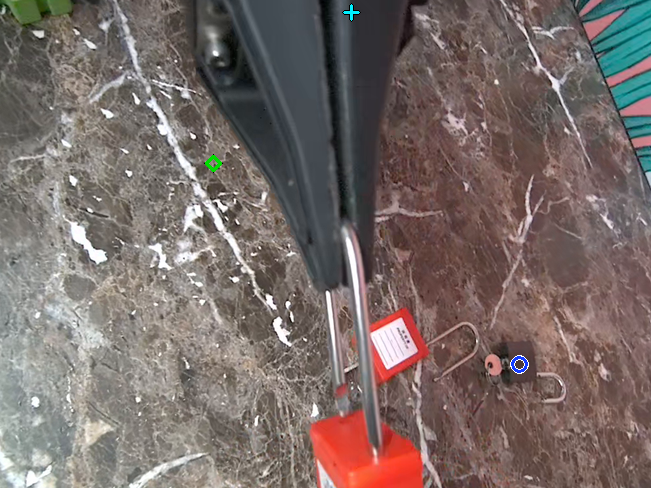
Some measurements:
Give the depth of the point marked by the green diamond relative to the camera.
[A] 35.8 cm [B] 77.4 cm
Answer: A
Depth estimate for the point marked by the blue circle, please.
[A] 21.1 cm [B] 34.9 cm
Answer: B
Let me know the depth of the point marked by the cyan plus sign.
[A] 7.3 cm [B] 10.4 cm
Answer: B
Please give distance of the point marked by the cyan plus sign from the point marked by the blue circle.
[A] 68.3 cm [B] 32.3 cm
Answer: B
